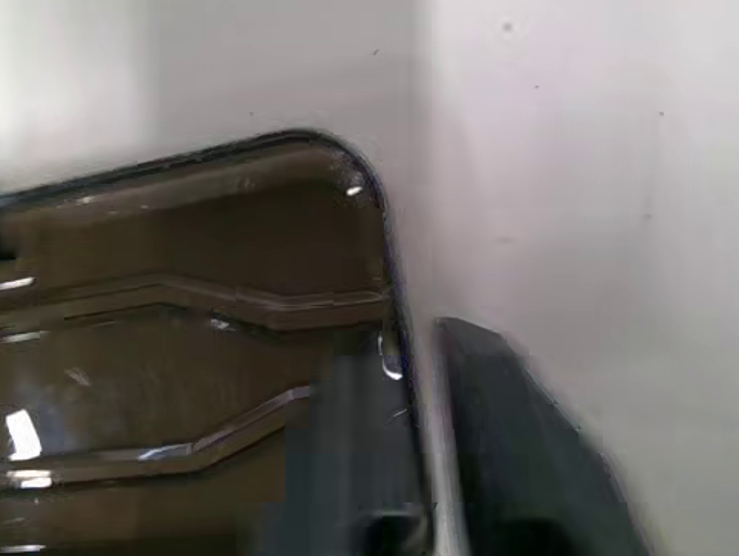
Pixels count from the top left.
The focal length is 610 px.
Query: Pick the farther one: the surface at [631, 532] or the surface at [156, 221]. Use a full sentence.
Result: Comparing the surface at [156, 221] and the surface at [631, 532], the more distant object is the surface at [156, 221].
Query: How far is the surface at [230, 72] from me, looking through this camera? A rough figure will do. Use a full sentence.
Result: The surface at [230, 72] is at a depth of 10 cm.
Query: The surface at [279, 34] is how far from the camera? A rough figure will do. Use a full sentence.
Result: Measured from the camera, the surface at [279, 34] is 10 cm away.
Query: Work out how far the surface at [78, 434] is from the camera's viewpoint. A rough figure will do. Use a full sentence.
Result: The surface at [78, 434] has a depth from the camera of 11 cm.
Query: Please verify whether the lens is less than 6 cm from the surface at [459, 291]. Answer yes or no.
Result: no
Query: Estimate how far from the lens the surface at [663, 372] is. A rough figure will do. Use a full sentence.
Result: In this image, the depth of the surface at [663, 372] is roughly 10 cm.
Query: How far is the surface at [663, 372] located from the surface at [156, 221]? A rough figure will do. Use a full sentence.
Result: The distance from the surface at [663, 372] to the surface at [156, 221] is 9 cm.
